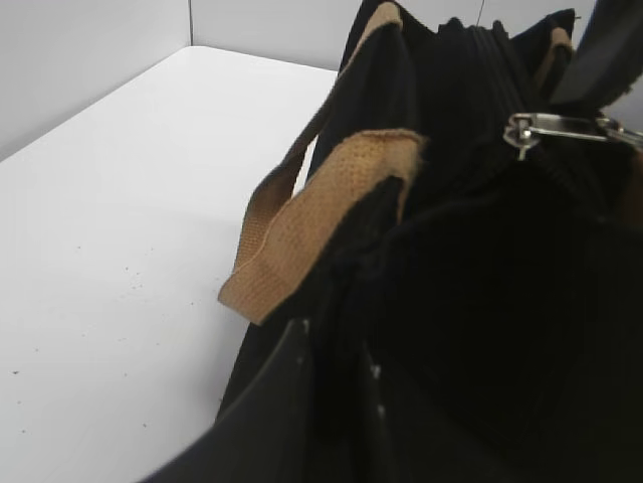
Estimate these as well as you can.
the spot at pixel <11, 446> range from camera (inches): 7
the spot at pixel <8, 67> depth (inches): 14
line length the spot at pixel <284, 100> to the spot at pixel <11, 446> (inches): 15
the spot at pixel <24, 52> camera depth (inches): 15
